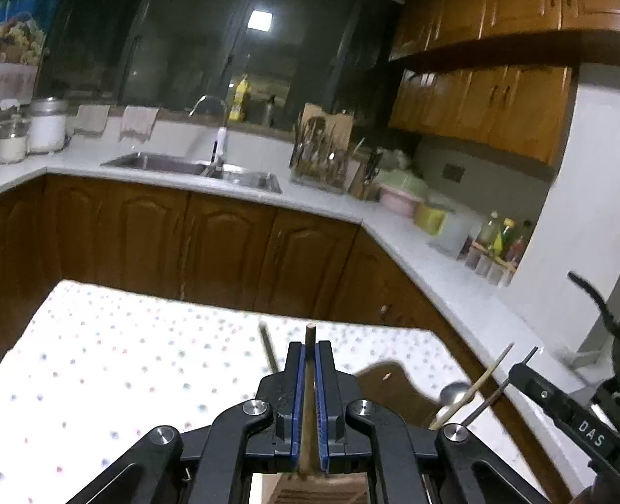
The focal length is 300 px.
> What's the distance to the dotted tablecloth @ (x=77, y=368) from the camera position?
28.5 cm
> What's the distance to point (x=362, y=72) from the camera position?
167.0 cm
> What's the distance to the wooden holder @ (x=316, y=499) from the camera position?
18.3 cm
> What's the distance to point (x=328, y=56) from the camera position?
159.7 cm
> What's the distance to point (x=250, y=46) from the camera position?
148.6 cm
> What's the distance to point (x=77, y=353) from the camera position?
30.4 cm
